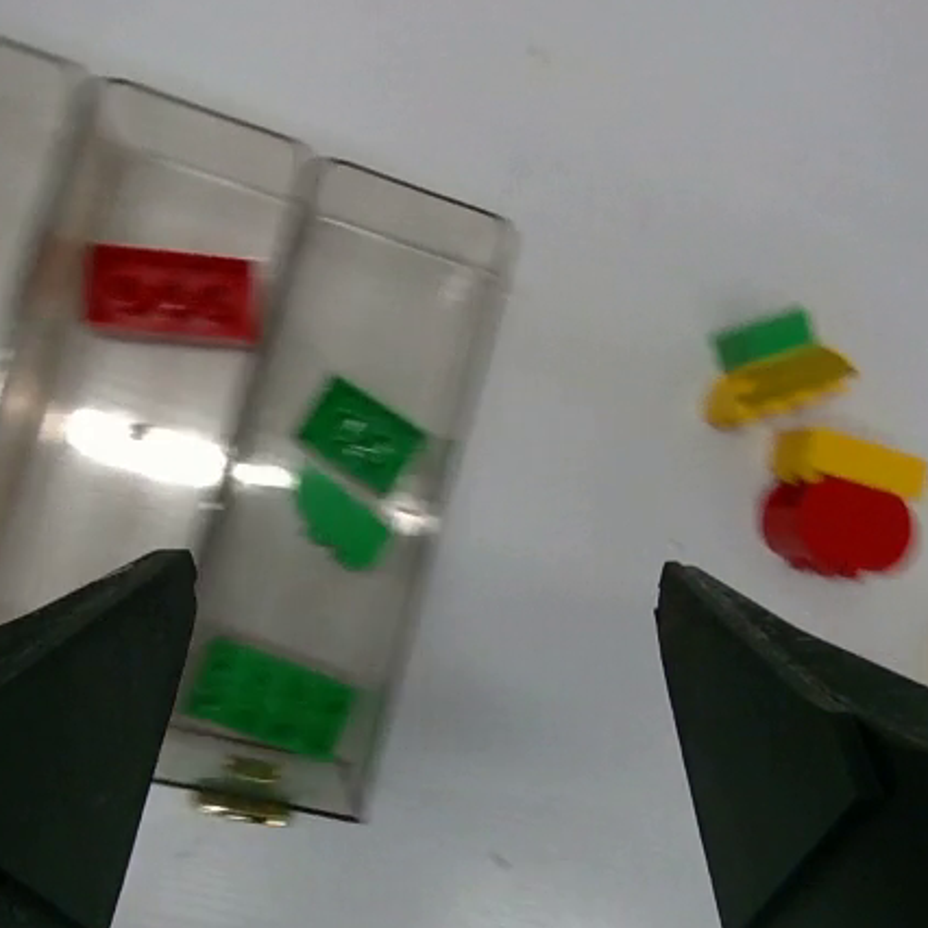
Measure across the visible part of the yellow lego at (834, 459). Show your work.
Physical size: about 6.9 cm
Edge pixels: (773, 451), (927, 471)
Size in the image = sqrt((927 - 773)^2 + (471 - 451)^2) = 155 px
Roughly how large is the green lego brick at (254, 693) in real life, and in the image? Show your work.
Physical size: about 6.1 cm
Edge pixels: (200, 672), (343, 727)
Size in the image = sqrt((343 - 200)^2 + (727 - 672)^2) = 153 px
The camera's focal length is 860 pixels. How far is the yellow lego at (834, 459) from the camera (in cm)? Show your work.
Distance from the camera = focal length * physical size / size in the image = 860 * 6.9 / 155 = 38.3 cm
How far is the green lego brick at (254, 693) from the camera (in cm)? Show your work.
Distance from the camera = focal length * physical size / size in the image = 860 * 6.1 / 153 = 34.3 cm
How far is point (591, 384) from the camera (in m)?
0.39
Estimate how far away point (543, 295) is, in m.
0.38
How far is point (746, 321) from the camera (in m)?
0.41
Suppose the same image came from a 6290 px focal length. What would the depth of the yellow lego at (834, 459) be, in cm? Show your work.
Distance from the camera = focal length * physical size / size in the image = 6290 * 6.9 / 155 = 280.0 cm
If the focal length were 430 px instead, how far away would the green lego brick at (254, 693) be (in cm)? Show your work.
Distance from the camera = focal length * physical size / size in the image = 430 * 6.1 / 153 = 17.1 cm
